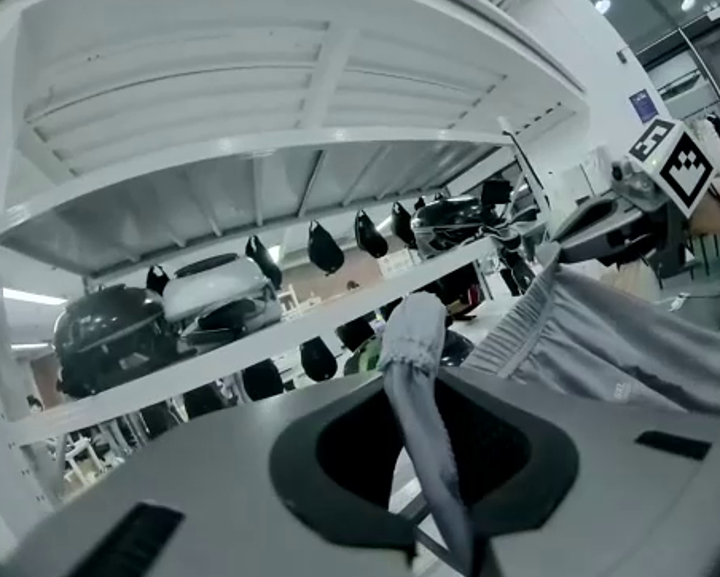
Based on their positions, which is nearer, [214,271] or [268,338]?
[268,338]

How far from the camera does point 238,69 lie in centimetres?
108.7

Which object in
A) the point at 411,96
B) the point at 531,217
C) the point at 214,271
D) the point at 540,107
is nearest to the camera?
the point at 214,271

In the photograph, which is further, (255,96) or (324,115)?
(324,115)

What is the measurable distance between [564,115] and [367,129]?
4.37m

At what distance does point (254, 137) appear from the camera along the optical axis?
49.1 centimetres

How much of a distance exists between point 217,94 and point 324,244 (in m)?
1.31

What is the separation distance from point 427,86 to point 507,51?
0.81m

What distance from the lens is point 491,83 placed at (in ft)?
5.71

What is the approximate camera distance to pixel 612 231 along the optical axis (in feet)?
0.49

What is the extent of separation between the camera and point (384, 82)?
1.56 metres

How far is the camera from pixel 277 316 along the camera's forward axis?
2.121 ft

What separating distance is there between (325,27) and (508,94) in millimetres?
2426

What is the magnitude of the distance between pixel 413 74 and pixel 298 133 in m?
1.79

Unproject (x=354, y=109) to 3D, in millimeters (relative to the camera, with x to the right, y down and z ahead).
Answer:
(-115, -1599, 1834)

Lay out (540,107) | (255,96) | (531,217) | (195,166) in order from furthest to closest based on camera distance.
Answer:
(540,107)
(255,96)
(531,217)
(195,166)

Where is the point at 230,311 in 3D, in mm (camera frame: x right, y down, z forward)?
(-280, 55, 516)

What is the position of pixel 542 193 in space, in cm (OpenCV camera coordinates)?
(90.7, -45.9, 92.6)

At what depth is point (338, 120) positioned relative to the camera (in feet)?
6.34

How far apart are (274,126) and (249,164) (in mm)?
1604

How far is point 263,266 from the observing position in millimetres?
1057

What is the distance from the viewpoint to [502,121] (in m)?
0.92

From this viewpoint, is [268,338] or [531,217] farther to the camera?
[531,217]
